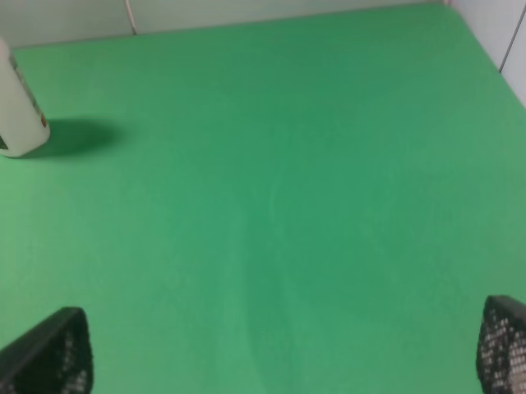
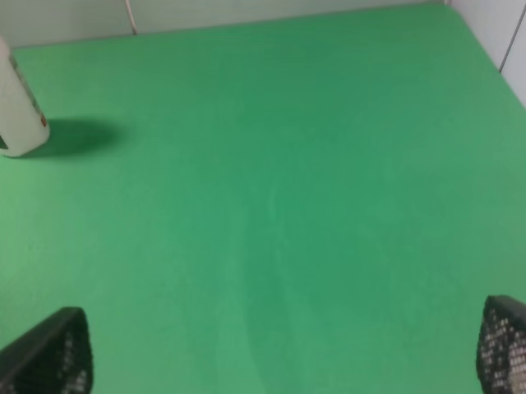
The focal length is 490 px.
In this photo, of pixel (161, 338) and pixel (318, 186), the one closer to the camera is pixel (161, 338).
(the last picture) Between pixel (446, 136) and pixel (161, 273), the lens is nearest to pixel (161, 273).
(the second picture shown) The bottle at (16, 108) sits forty-five centimetres from the camera.
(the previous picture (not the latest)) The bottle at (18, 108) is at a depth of forty-five centimetres.
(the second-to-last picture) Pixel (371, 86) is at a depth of fifty-five centimetres.
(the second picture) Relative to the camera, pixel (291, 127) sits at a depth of fifty-one centimetres.
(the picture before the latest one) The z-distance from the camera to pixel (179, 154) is forty-nine centimetres.
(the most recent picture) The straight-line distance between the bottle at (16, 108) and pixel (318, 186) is twenty-eight centimetres.
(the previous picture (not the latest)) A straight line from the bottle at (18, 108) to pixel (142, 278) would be twenty centimetres long.
